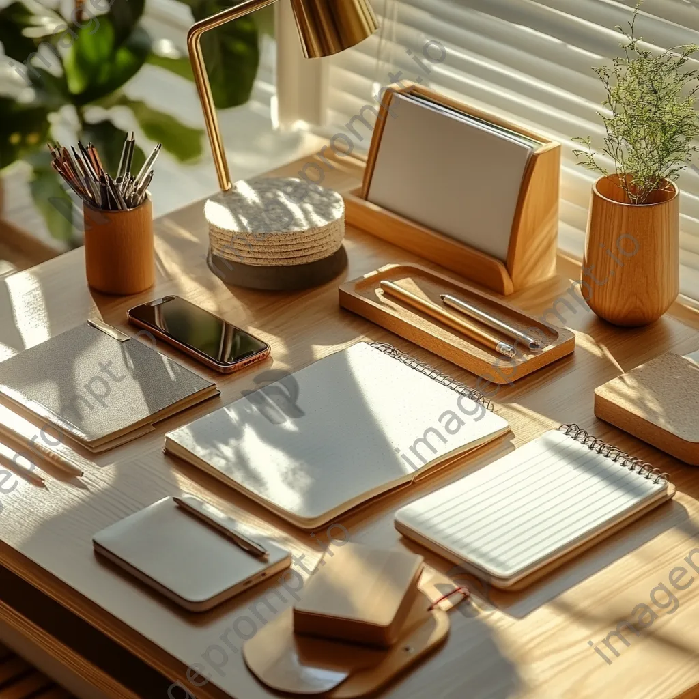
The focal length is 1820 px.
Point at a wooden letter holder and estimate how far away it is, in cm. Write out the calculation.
Pixel: (456, 252)
Endpoints: (363, 181), (556, 237)
Size in pixels = √((556 − 363)² + (237 − 181)²) = 201 px
Real size ≈ 19.6 cm
Distance = focal length × real size ÷ size in pixels = 1820 × 19.6 ÷ 201 = 177.5 cm
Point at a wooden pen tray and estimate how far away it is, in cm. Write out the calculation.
Pixel: (444, 336)
Endpoints: (343, 285), (559, 358)
Size in pixels = √((559 − 343)² + (358 − 285)²) = 228 px
Real size ≈ 21.3 cm
Distance = focal length × real size ÷ size in pixels = 1820 × 21.3 ÷ 228 = 170.0 cm
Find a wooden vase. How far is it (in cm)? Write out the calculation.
Pixel: (632, 254)
Endpoints: (618, 176), (629, 325)
Size in pixels = √((629 − 618)² + (325 − 176)²) = 149 px
Real size ≈ 13.8 cm
Distance = focal length × real size ÷ size in pixels = 1820 × 13.8 ÷ 149 = 168.6 cm
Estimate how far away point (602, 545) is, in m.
1.446
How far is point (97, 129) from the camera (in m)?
2.013
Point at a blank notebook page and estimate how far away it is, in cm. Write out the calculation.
Pixel: (333, 432)
Endpoints: (168, 448), (501, 418)
Size in pixels = √((501 − 168)² + (448 − 418)²) = 334 px
Real size ≈ 28.4 cm
Distance = focal length × real size ÷ size in pixels = 1820 × 28.4 ÷ 334 = 154.8 cm
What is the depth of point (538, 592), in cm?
140.3
